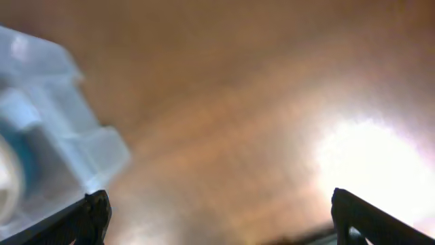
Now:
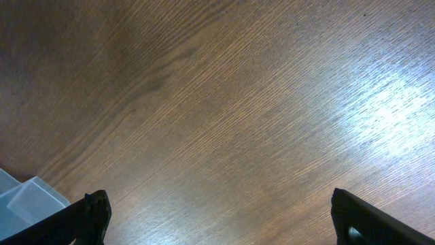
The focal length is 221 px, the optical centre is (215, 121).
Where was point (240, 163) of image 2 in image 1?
[268, 142]
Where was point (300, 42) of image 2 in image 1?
[327, 69]
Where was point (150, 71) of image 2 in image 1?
[227, 63]
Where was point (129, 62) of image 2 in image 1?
[214, 55]
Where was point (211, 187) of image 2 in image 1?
[242, 156]
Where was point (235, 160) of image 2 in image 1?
[265, 139]
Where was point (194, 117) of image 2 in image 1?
[247, 102]
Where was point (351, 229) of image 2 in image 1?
on the gripper
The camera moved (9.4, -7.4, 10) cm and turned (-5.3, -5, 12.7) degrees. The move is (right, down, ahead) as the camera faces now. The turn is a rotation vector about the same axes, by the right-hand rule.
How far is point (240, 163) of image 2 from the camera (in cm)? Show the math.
In image 1: (268, 142)
Lens distortion: small
Without the rotation = (268, 142) rotated by (5.3, 5, -12.7) degrees = (290, 107)
Shift in y = 107 - 163 = -56 px
Pixels from centre = 107 - 121 = -14 px
Depth = (focal length * move down - pixels from centre * move ahead) / shift = (221 * (-7.4) - (-14) * 10) / (-56) = (-1635.4 - (-140)) / (-56) = -1495.4 / (-56) = 26.7 cm
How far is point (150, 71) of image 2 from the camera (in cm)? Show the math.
In image 1: (227, 63)
Lens distortion: small
Without the rotation = (227, 63) rotated by (5.3, 5, -12.7) degrees = (231, 37)
Shift in x = 231 - 150 = 81 px
Pixels from centre = 231 - 215 = 16 px
Depth = (focal length * move right - pixels from centre * move ahead) / shift = (221 * 9.4 - 16 * 10) / 81 = (2077.4 - 160) / 81 = 1917.4 / 81 = 23.7 cm
